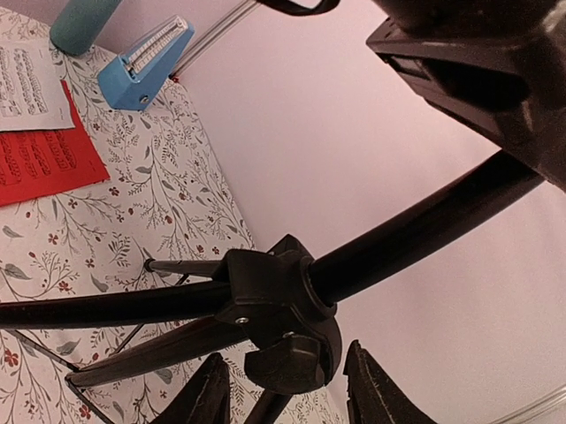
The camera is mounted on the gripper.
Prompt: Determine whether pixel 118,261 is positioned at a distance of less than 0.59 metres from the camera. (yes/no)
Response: yes

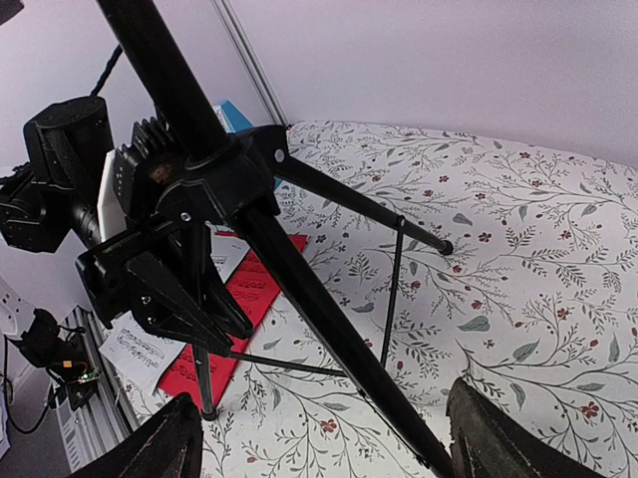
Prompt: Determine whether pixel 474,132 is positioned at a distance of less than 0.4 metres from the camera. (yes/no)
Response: no

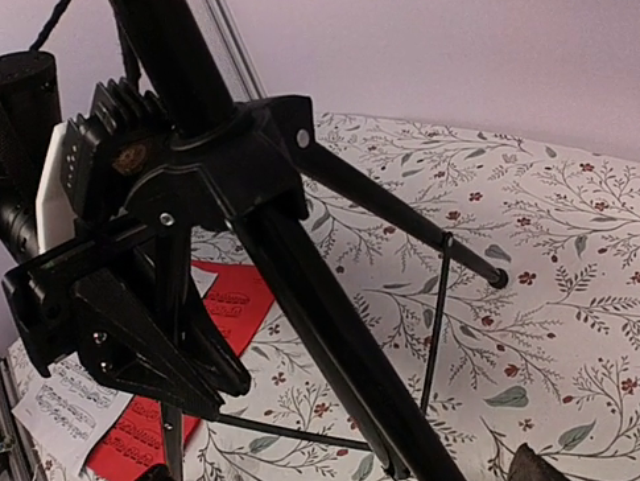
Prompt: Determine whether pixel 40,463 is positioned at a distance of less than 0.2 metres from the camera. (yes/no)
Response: no

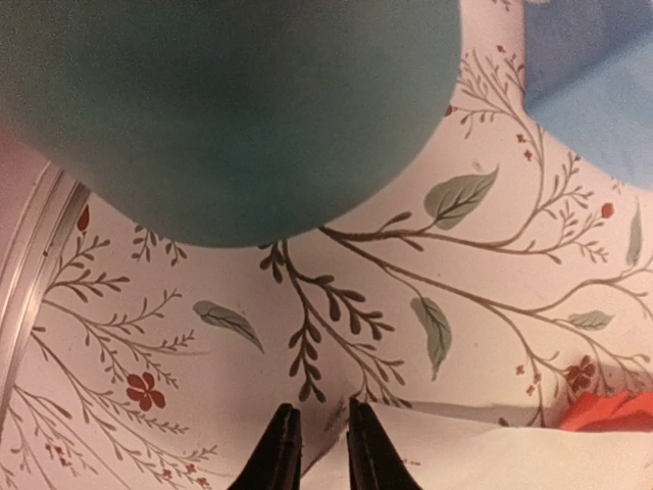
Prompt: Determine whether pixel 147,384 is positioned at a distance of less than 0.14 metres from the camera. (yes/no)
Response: yes

